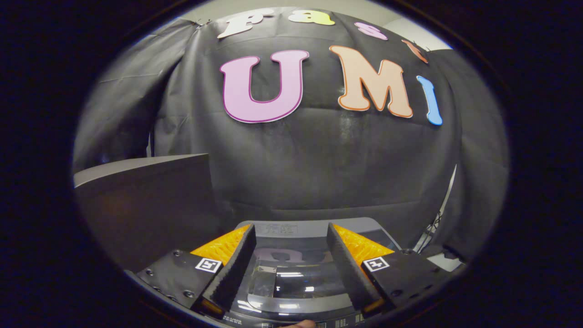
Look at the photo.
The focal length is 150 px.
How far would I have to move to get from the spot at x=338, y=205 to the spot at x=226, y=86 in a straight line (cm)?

approximately 61.4 centimeters

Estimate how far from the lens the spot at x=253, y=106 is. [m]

approximately 0.414 meters

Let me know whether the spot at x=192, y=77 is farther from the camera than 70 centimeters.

no

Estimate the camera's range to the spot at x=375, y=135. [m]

approximately 0.421 meters

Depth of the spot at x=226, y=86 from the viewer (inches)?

approximately 15.5 inches

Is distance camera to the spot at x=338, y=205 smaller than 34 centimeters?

no

